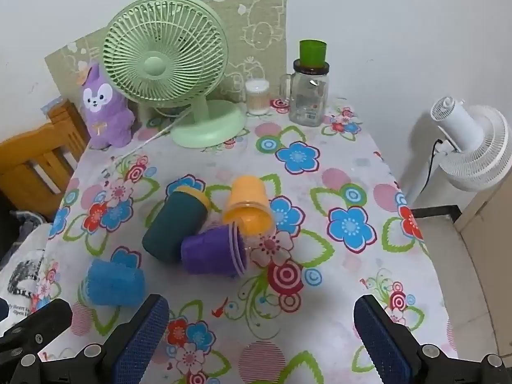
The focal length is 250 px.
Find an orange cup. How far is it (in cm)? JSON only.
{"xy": [247, 206], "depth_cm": 32.3}
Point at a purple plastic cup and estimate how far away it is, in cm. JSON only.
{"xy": [215, 250], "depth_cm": 30.2}
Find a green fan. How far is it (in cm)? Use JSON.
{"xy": [165, 49], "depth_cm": 28.0}
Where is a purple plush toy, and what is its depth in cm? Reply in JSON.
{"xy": [108, 116], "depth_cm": 46.5}
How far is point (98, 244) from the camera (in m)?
0.389
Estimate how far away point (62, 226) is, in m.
0.416
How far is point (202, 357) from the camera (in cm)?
29.0
